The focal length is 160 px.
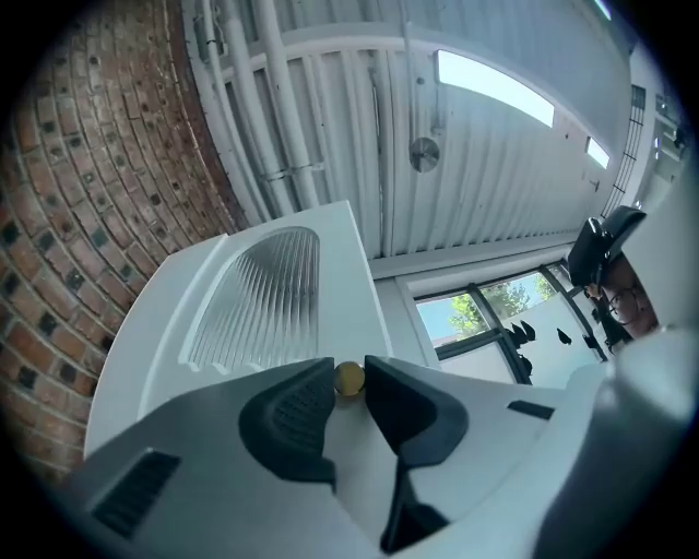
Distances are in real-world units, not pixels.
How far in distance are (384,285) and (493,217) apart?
1.583 meters

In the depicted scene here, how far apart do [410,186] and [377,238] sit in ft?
1.961

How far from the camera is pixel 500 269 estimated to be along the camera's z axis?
5.935ft

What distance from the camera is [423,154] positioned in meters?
0.772

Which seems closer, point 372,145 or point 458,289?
point 372,145

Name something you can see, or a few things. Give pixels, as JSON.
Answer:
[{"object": "small brass knob", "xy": [350, 379]}, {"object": "cabinet door", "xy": [346, 263]}]

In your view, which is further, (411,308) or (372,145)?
(411,308)

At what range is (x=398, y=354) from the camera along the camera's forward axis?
4.064 ft

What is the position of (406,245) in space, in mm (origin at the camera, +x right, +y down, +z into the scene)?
(632, -342, 1756)

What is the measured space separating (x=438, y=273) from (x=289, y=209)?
165.5 centimetres

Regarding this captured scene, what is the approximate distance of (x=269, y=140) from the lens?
2.184ft

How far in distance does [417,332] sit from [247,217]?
161.3 cm

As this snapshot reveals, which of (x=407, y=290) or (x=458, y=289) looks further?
(x=458, y=289)

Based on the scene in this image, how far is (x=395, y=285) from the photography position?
5.650 ft

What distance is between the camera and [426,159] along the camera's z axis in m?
0.792

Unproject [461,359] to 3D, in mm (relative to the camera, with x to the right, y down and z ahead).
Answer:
(1145, 864, 1394)

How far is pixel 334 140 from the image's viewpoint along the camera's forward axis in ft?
3.266

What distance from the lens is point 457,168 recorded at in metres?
1.184
